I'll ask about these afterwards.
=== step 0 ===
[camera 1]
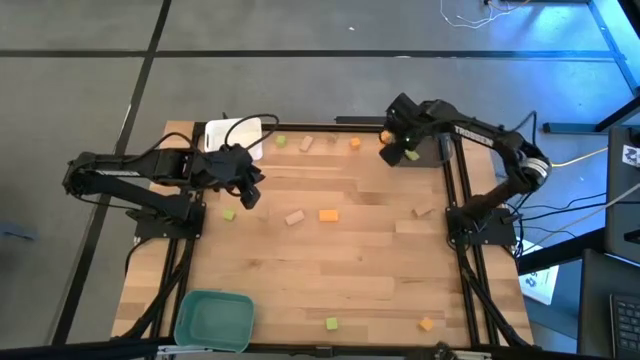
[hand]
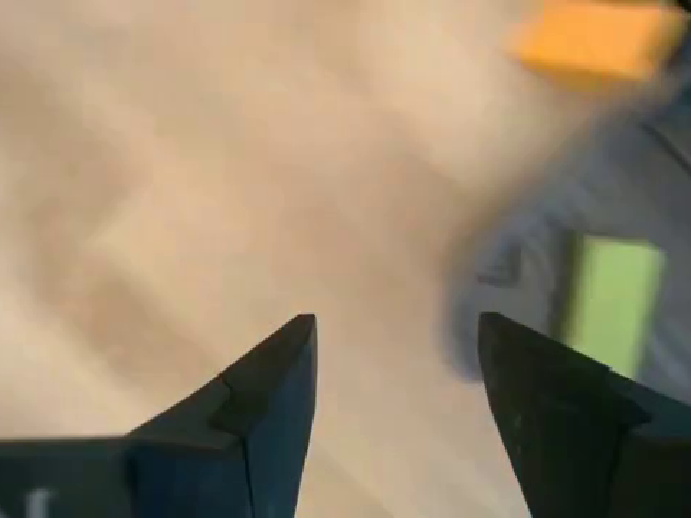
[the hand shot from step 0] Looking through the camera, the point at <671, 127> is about 20.3 cm away.
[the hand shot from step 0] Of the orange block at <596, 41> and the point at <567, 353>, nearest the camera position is the point at <567, 353>.
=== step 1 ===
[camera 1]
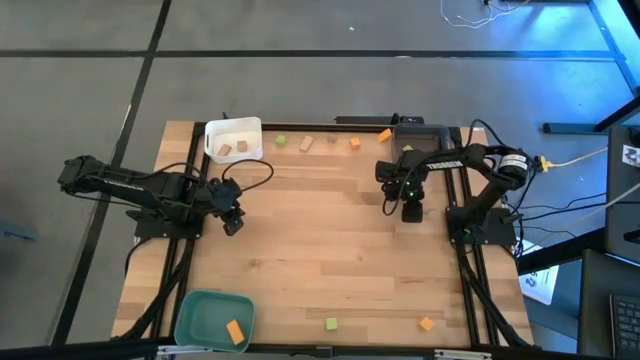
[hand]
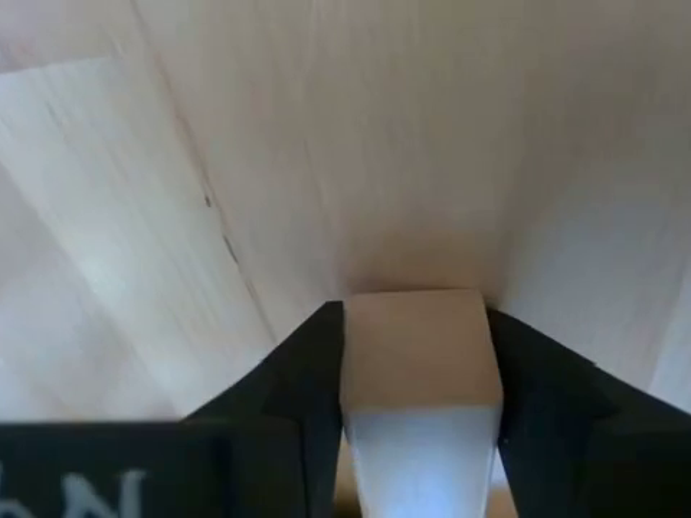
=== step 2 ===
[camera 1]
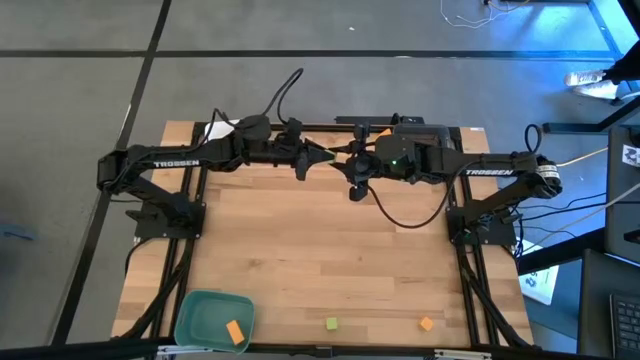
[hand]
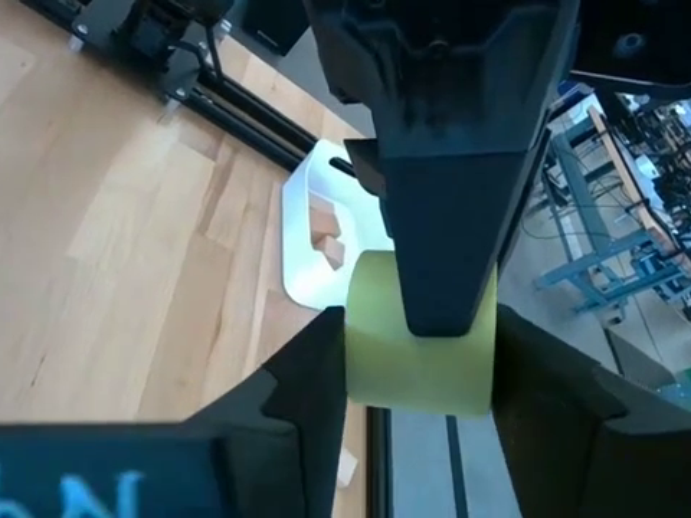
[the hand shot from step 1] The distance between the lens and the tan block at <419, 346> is 8.4 cm.
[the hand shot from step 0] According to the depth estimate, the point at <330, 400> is 23.4 cm from the camera.
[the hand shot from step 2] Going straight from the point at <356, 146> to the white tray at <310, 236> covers 36.2 cm.
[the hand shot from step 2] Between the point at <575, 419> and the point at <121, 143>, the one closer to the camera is the point at <575, 419>.
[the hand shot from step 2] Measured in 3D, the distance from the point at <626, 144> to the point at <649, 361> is 172.1 cm.
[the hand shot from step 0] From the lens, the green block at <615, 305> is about 20.6 cm away.
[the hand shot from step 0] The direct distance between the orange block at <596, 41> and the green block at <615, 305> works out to 11.4 cm.
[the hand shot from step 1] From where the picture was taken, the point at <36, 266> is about 10.0 cm away.
